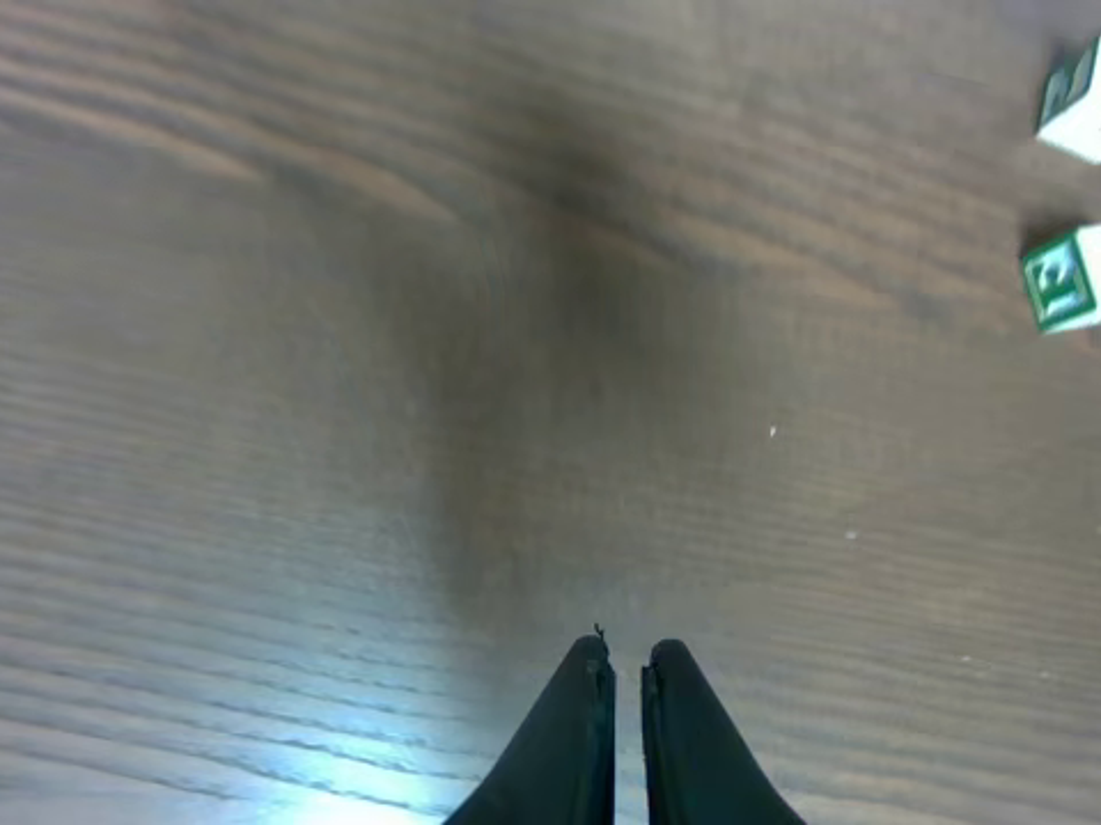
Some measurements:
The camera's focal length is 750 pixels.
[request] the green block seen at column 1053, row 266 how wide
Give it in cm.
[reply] 2.1 centimetres
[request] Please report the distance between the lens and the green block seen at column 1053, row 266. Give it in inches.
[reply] 10.6 inches
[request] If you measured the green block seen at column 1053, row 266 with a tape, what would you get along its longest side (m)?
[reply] 0.031 metres
